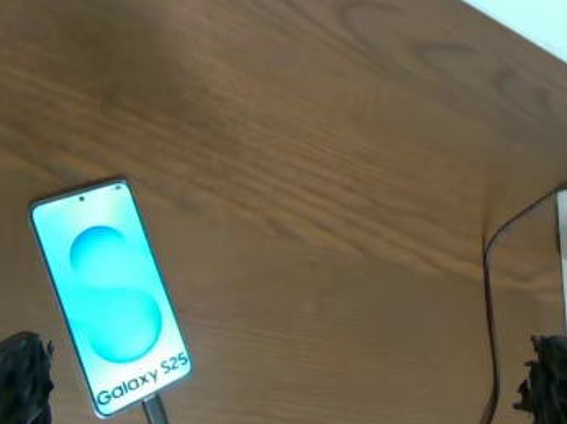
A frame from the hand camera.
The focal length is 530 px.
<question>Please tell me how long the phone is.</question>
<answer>The longest visible dimension of the phone is 15 cm.</answer>
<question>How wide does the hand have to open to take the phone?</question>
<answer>Width-wise, the phone comes in at 7 cm.</answer>
